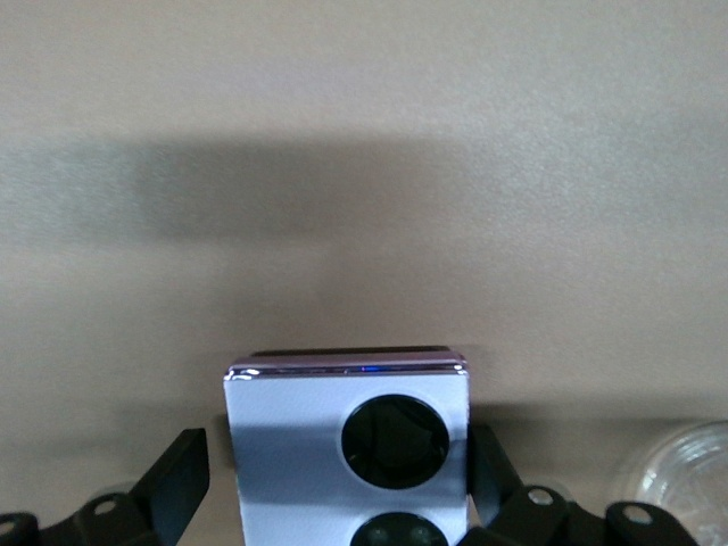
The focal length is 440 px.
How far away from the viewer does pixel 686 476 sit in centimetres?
14.3

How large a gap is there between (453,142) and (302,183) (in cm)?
4.5

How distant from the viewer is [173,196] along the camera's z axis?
132 millimetres

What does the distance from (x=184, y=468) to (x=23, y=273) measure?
0.081 meters

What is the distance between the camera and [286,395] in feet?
0.429

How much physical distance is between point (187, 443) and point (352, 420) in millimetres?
53

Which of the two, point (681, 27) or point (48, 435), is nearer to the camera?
point (681, 27)

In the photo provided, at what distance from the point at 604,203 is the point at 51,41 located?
0.544ft

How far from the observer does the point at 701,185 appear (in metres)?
0.125

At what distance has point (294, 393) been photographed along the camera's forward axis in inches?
5.14

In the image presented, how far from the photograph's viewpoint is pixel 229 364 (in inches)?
5.63

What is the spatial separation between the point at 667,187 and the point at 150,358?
0.548 ft

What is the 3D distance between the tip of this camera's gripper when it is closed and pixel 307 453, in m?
0.031

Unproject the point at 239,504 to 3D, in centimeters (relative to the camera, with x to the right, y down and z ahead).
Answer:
(-4.5, 8.1, 15.4)

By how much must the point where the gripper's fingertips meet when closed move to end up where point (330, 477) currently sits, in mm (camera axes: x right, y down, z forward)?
(0, 3, -29)

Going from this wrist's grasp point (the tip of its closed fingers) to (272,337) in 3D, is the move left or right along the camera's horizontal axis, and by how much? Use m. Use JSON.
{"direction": "left", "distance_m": 0.019}

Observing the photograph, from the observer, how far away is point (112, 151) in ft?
0.428

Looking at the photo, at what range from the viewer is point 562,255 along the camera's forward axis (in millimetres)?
131

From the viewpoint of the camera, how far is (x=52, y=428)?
0.493 ft

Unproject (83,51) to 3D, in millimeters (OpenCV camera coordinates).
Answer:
(-81, -64, 125)

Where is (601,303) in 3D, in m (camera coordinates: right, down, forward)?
(0.072, 0.009, 0.134)

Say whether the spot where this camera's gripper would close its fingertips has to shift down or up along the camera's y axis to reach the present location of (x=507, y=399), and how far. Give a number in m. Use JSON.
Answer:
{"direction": "up", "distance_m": 0.019}

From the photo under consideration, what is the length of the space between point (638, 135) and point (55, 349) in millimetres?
192
